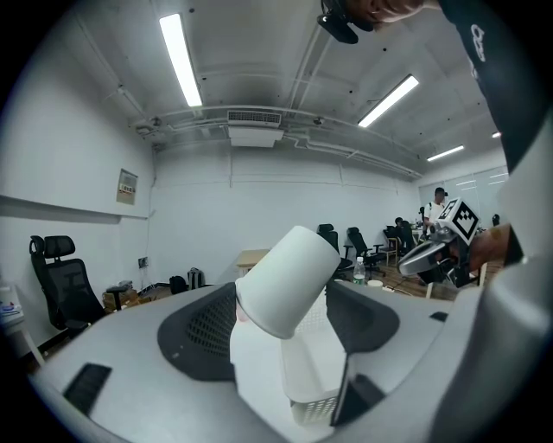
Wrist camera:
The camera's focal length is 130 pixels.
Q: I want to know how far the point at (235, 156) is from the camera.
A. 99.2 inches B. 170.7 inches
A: A. 99.2 inches
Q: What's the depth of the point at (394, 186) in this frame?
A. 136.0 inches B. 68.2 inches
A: A. 136.0 inches
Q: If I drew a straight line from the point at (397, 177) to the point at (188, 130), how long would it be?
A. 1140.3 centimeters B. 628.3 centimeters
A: B. 628.3 centimeters
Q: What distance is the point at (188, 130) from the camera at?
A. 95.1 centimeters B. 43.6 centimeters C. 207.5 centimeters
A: C. 207.5 centimeters
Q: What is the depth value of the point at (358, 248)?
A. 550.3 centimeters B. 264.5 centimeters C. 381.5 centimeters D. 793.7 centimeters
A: B. 264.5 centimeters
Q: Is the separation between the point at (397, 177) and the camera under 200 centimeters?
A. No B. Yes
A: A. No
